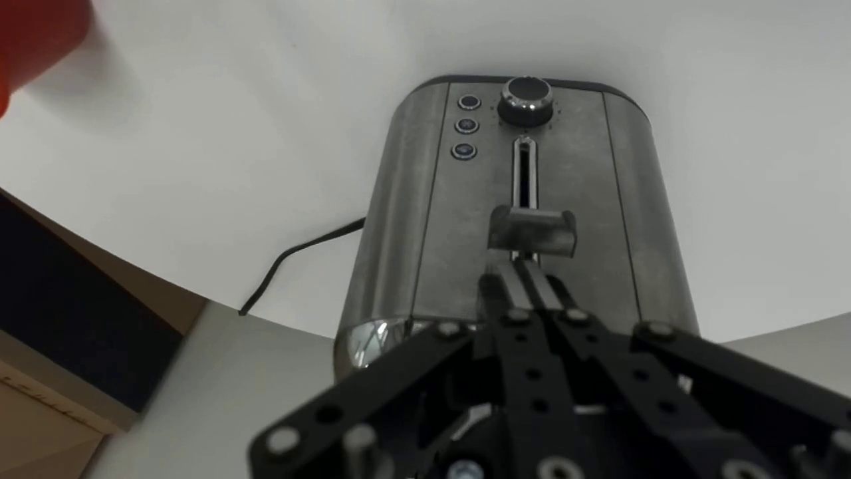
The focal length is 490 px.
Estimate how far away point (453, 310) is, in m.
0.19
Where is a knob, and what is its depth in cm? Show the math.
Pixel: (524, 108)
Opposite edges: (499, 101), (552, 101)
Size in the image = 552 - 499 = 53 px
True size ~ 2.6 cm
Distance from the camera = focal length * true size / size in the image = 490 * 2.6 / 53 = 24.0 cm
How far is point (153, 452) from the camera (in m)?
0.79
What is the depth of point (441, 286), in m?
0.20
